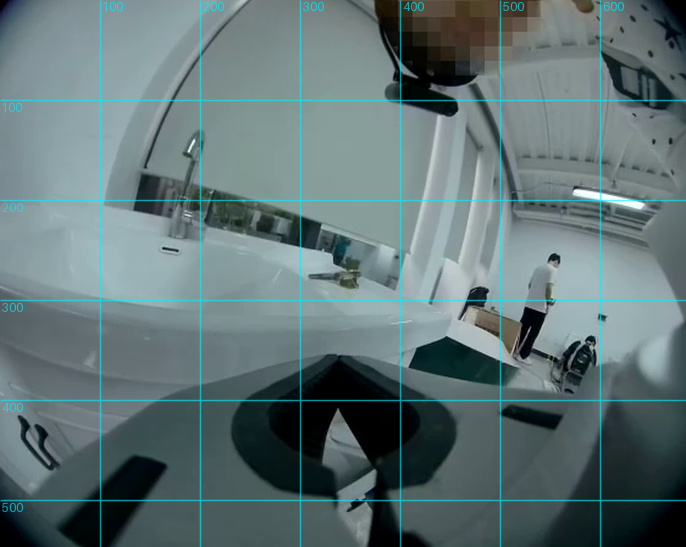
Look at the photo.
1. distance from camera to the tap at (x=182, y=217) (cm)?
35.4
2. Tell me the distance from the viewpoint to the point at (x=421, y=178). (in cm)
119.5
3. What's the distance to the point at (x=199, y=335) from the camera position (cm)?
9.2
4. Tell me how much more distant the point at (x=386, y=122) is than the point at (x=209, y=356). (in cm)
78.9
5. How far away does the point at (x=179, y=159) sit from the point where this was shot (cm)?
44.5
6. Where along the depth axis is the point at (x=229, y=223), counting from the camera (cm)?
83.5
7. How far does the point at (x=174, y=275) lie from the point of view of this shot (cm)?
32.2
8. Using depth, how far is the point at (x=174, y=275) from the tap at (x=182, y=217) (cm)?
15.0
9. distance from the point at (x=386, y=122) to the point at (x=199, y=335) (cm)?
127.3
